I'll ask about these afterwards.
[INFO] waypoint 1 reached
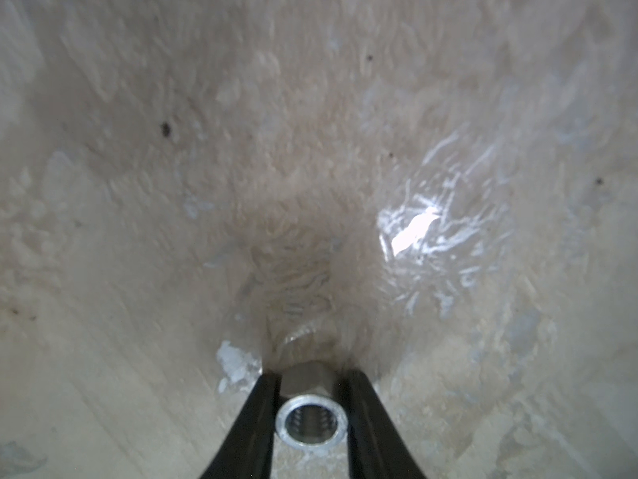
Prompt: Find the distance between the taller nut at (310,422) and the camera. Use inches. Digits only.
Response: 3.6

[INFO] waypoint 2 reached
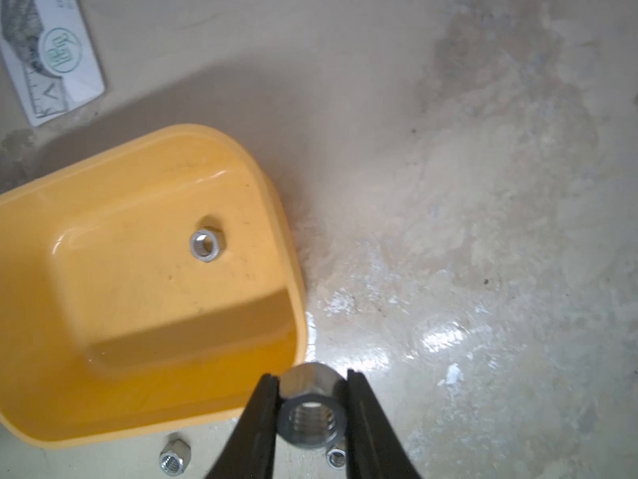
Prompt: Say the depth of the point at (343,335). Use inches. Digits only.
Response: 8.7

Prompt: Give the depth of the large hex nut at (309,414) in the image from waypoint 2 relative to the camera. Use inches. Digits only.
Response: 3.4

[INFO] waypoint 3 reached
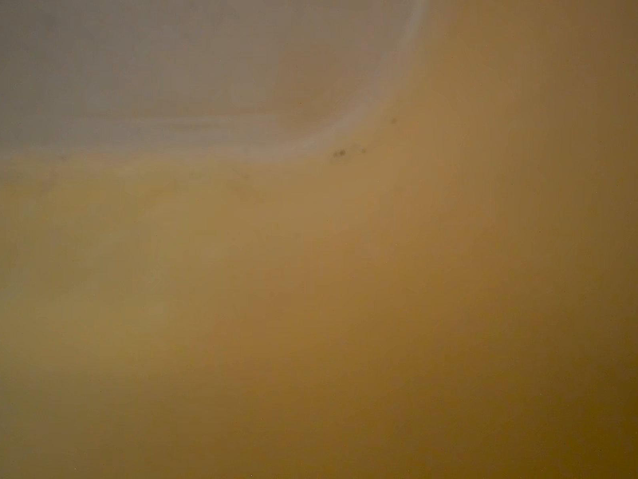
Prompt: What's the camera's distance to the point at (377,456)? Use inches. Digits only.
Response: 1.6

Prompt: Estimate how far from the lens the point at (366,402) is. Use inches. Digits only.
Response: 1.8

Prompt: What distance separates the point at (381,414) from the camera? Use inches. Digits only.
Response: 1.7

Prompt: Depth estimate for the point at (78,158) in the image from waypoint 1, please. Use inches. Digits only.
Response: 2.8

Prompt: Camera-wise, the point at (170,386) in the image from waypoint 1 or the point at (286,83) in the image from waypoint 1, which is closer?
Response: point at (286,83) in the image from waypoint 1

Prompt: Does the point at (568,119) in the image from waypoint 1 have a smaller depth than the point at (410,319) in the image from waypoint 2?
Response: Yes

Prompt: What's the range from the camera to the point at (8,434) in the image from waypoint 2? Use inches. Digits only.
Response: 11.3

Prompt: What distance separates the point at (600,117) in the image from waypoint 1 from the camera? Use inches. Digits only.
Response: 2.8

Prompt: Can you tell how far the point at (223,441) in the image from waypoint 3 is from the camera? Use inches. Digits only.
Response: 1.6

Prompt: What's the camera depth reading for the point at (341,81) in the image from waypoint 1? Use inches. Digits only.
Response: 2.6

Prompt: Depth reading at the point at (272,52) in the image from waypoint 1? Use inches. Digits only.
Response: 2.5

